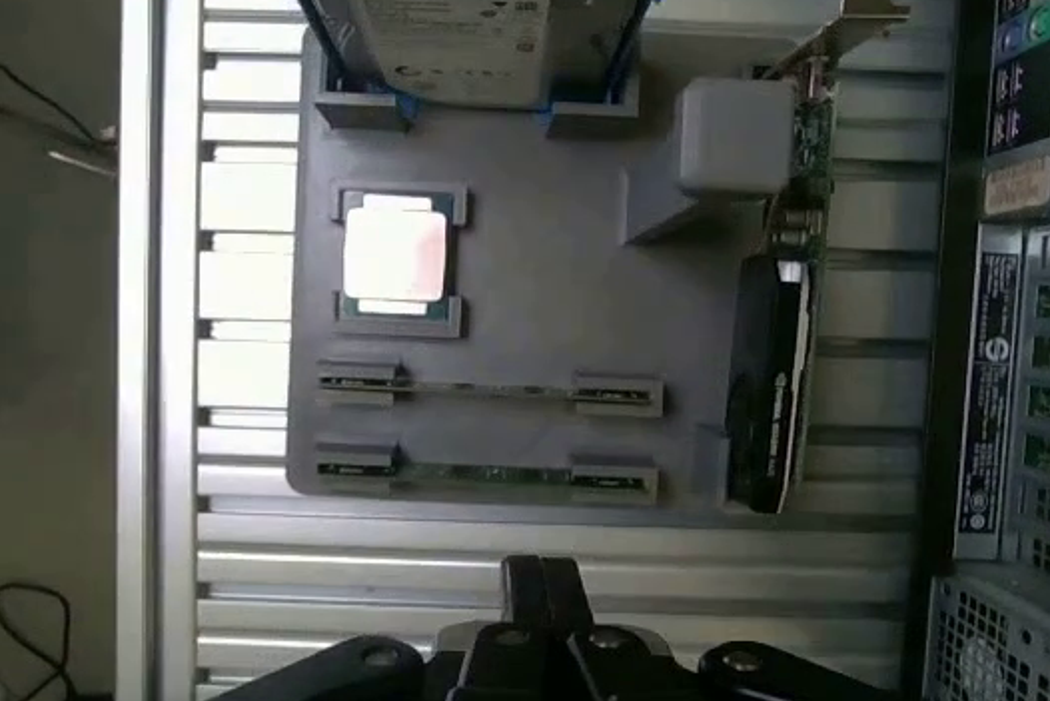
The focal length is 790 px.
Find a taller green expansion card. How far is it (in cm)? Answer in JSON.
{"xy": [773, 372], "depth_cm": 27.2}
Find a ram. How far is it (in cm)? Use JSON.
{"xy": [488, 470], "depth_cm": 34.9}
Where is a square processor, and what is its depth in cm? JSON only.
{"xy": [394, 248], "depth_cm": 32.9}
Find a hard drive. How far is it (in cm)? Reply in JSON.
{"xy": [446, 12], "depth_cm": 24.4}
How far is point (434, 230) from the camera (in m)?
0.328
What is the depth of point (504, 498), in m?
0.355
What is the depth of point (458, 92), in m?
0.318
